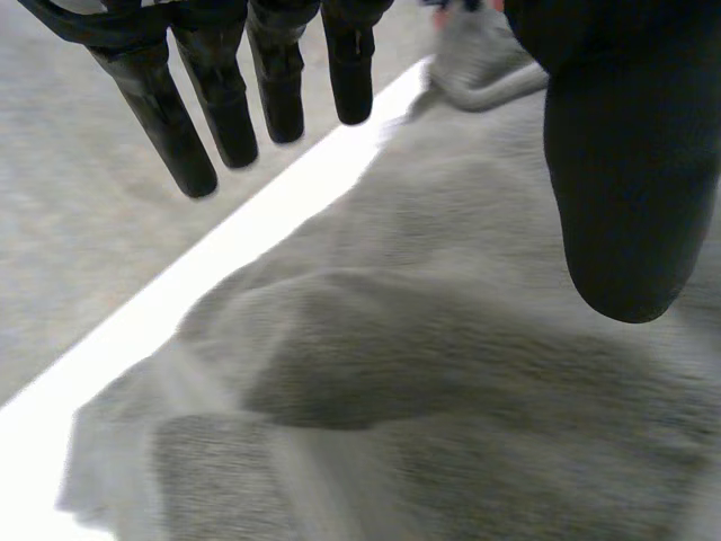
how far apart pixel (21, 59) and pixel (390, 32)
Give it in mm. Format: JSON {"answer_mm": 622}
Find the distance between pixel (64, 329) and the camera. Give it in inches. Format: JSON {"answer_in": 23.2}
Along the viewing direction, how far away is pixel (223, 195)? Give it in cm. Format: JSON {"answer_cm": 70.4}
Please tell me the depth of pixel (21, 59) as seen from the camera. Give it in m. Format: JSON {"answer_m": 0.544}
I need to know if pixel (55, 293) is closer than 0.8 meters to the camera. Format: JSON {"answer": true}
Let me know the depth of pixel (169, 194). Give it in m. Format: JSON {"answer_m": 0.656}
